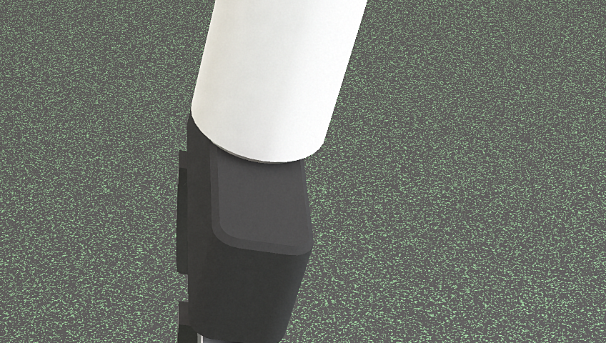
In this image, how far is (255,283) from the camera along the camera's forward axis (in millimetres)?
381

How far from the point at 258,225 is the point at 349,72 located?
1.532 metres

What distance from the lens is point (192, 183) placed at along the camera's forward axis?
0.436 m

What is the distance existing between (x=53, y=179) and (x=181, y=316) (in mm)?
1162

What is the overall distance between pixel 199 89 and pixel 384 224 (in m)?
1.041

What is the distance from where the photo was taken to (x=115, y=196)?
4.917 feet

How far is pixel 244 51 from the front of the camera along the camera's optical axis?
0.381m

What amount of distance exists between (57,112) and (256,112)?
1.395m

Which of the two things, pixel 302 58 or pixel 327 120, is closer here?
pixel 302 58

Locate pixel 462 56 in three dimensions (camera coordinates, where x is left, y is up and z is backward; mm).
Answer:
(-235, 169, -1969)

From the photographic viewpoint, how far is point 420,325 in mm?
1231

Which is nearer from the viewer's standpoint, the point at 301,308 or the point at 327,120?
the point at 327,120

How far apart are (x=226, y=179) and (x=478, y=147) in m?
1.267

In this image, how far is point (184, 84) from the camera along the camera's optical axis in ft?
6.076

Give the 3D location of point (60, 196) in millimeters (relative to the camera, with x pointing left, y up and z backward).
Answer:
(273, -28, -1500)

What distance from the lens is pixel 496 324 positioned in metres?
1.234

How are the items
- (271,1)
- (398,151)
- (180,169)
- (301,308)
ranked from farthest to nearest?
(398,151) → (301,308) → (180,169) → (271,1)

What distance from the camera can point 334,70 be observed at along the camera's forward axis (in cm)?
38.9

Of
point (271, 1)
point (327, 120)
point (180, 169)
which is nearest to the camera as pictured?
point (271, 1)

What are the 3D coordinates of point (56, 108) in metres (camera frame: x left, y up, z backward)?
(0.326, 0.084, -1.764)

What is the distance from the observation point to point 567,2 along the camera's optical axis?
7.355ft

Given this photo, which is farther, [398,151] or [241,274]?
[398,151]

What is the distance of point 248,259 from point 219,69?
5.7 cm
